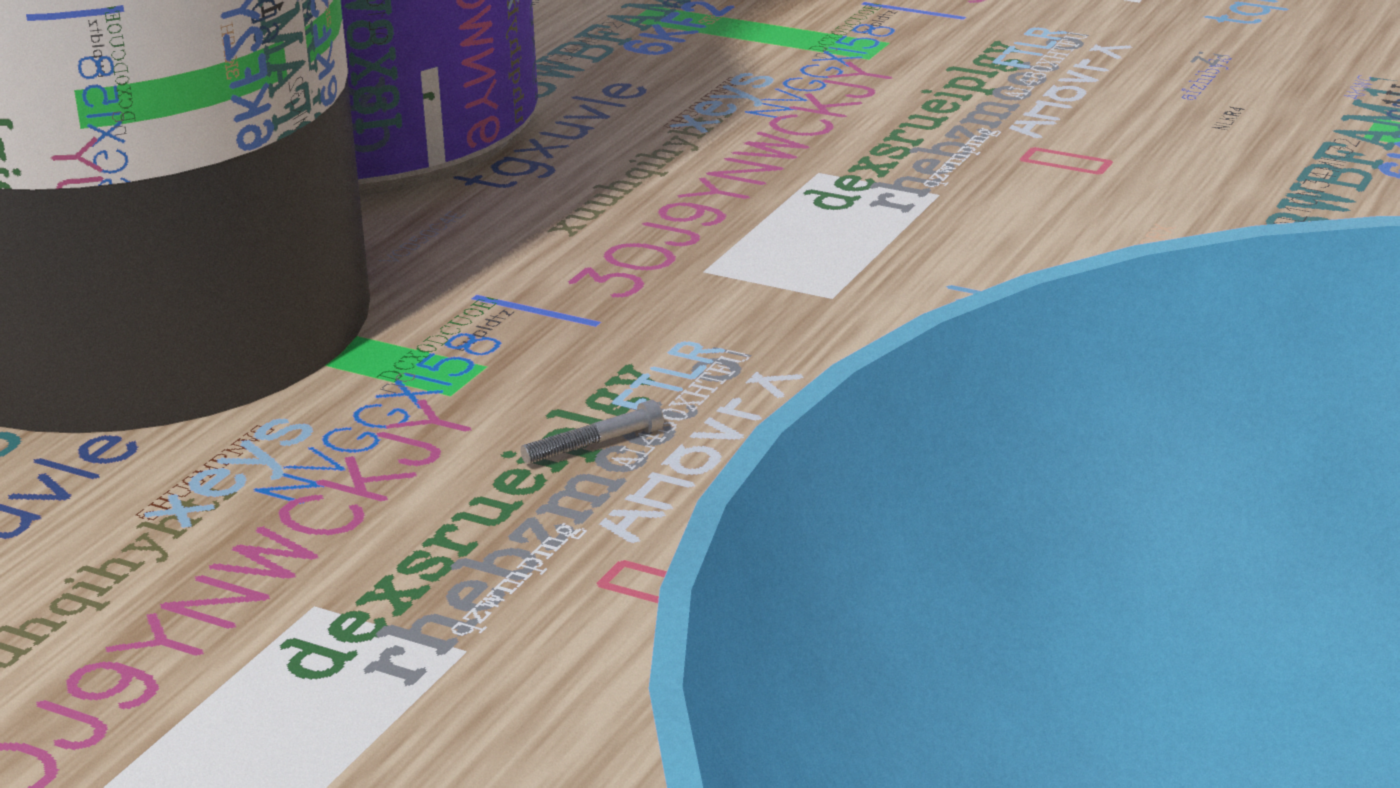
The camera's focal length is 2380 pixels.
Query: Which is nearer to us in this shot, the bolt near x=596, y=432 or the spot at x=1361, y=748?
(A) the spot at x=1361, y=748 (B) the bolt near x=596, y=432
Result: (A)
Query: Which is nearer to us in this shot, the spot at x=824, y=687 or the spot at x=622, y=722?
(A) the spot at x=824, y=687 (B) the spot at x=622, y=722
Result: (A)
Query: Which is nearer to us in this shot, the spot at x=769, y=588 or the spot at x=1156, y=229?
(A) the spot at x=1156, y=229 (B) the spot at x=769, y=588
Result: (B)
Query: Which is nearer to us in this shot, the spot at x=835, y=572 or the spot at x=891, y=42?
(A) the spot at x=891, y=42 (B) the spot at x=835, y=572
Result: (B)
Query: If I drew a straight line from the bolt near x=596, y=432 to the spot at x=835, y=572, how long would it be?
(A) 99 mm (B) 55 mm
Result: (A)
